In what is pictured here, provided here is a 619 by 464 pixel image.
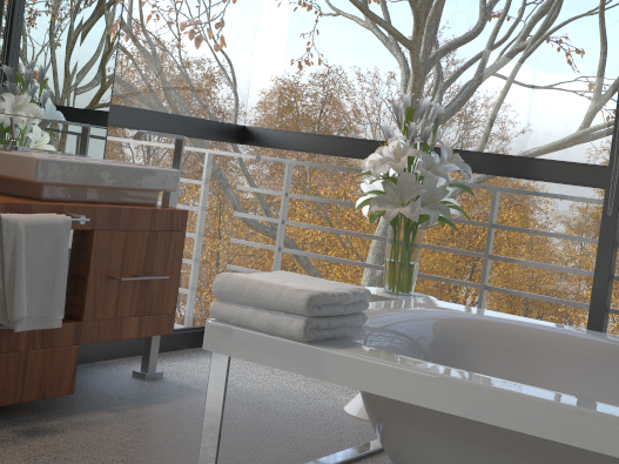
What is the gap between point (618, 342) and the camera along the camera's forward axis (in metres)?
3.39

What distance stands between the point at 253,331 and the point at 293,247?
15.4 m

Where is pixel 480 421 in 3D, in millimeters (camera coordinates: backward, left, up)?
(-2368, -384, -422)

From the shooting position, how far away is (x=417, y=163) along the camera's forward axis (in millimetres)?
3885

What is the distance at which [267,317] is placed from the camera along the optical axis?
2643 millimetres

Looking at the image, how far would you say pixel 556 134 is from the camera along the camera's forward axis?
6.11 m

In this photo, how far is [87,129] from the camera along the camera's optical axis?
4.11 metres

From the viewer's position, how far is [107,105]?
4.19 meters

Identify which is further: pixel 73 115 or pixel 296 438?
pixel 73 115

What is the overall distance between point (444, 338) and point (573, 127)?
298 centimetres

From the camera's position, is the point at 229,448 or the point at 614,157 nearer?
the point at 229,448

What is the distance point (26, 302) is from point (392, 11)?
4452mm

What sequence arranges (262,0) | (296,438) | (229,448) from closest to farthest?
(229,448)
(296,438)
(262,0)

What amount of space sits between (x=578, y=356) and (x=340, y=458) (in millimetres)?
834

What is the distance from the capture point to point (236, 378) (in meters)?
4.43

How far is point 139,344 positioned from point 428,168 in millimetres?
1550

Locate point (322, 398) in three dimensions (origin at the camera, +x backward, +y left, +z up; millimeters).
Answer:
(-4275, -51, -676)

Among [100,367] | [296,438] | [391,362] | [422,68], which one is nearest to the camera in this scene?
[391,362]

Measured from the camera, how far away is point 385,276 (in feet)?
13.4

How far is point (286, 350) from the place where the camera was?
2.64m

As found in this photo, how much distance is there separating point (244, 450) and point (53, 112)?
58.3 inches

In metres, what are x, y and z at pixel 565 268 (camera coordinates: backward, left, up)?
(-7.75, -1.89, -0.27)
